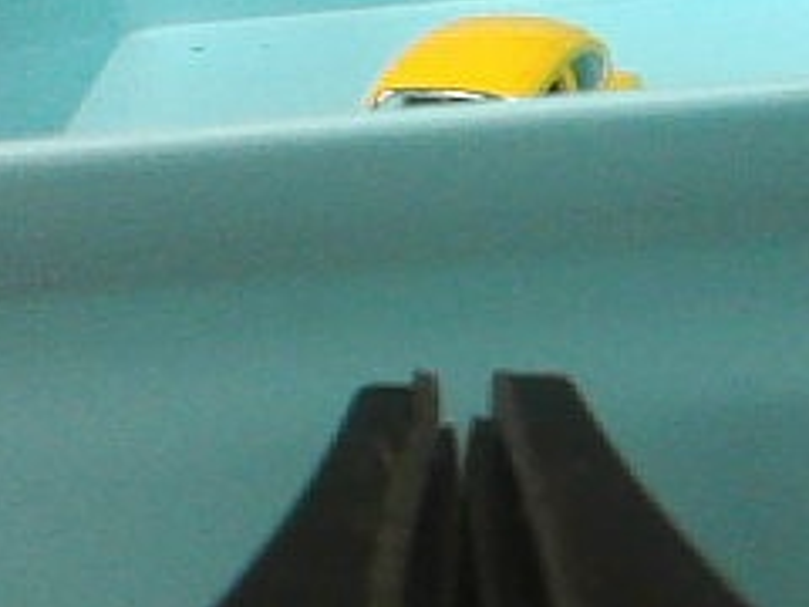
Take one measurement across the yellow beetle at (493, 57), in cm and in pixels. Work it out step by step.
Physical size: about 4.4 cm
Opposite edges: (386, 67), (604, 48)
Size in the image = sqrt((604 - 386)^2 + (67 - 48)^2) = 219 px
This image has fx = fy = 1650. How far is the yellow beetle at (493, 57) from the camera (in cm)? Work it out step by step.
Distance from the camera = focal length * physical size / size in the image = 1650 * 4.4 / 219 = 33.2 cm
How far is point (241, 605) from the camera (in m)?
0.09
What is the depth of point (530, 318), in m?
0.14
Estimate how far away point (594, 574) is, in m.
0.09
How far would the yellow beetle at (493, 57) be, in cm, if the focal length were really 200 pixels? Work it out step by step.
Distance from the camera = focal length * physical size / size in the image = 200 * 4.4 / 219 = 4.0 cm
